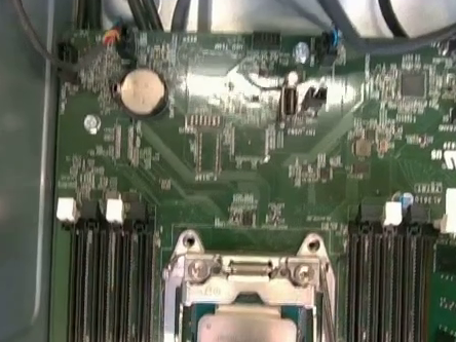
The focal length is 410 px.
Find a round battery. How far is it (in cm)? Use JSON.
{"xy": [141, 89], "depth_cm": 18.0}
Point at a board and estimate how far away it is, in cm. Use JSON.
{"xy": [247, 139], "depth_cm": 18.5}
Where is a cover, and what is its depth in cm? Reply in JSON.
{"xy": [247, 338], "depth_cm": 17.4}
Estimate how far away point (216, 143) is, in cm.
18.5
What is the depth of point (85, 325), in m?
0.182
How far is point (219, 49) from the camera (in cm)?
18.6
